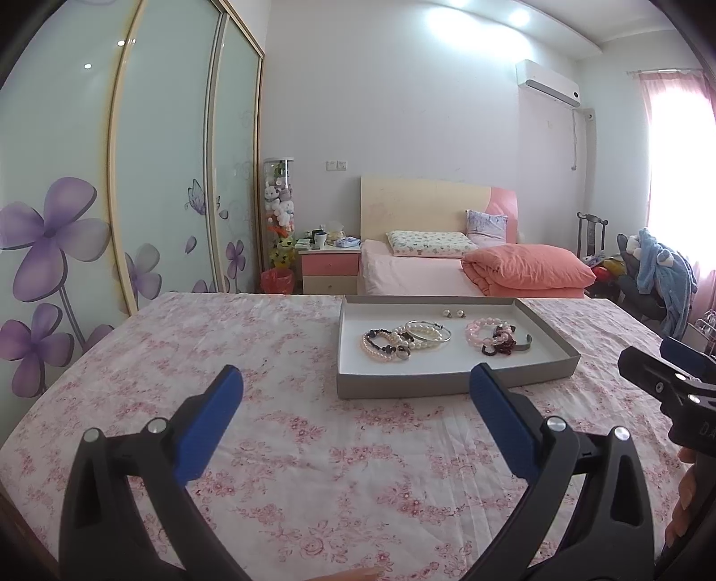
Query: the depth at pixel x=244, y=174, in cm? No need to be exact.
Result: 184 cm, roughly.
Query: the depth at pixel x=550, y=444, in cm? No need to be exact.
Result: 5 cm, roughly.
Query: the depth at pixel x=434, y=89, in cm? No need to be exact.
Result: 188 cm, roughly.
